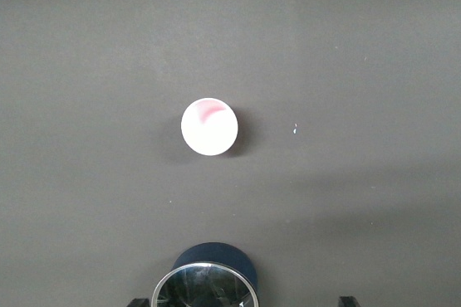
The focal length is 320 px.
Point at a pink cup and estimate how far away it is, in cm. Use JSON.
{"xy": [210, 124], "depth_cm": 45.7}
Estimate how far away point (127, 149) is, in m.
0.523
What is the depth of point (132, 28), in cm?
46.9
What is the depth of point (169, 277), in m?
0.499
